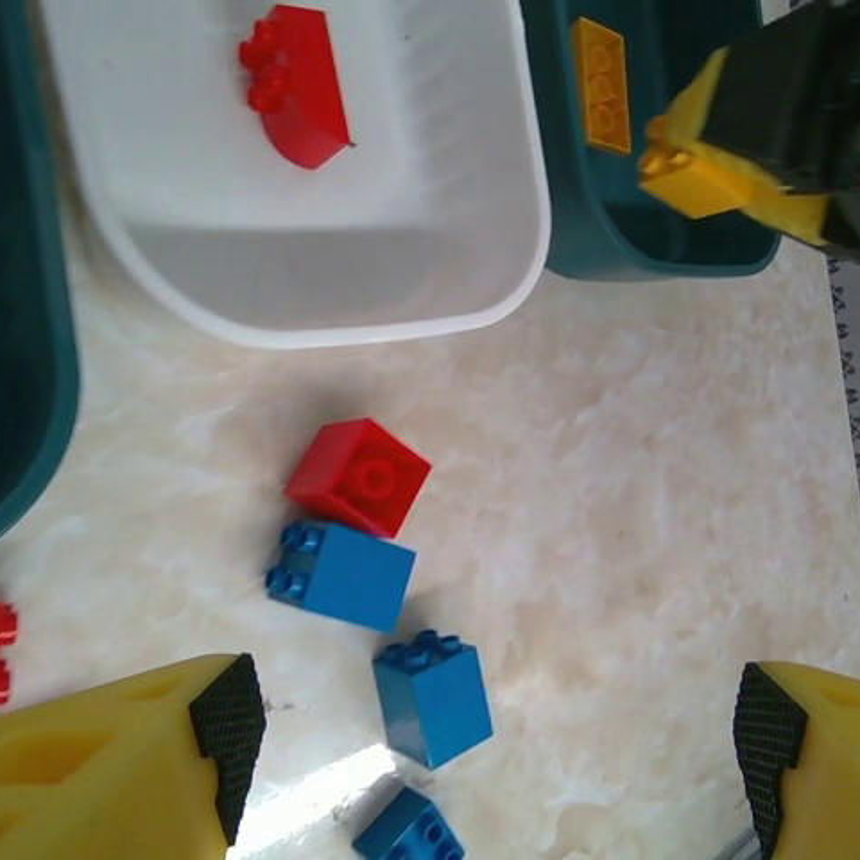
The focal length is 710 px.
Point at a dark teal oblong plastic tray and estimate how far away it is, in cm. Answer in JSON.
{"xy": [6, 375], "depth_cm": 20.7}
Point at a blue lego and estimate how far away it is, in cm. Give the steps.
Location: (430, 688)
Edge pixels: (420, 633), (445, 762)
Size in the image = sqrt((445 - 420)**2 + (762 - 633)**2) = 131 px
Real size ~ 5.0 cm
Depth = focal length * real size / size in the image = 710 * 5.0 / 131 = 27.1 cm
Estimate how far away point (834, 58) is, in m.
0.242
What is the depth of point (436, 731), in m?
0.269
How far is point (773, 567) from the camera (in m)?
0.478
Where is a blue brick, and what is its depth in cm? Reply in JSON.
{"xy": [411, 832], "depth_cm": 27.2}
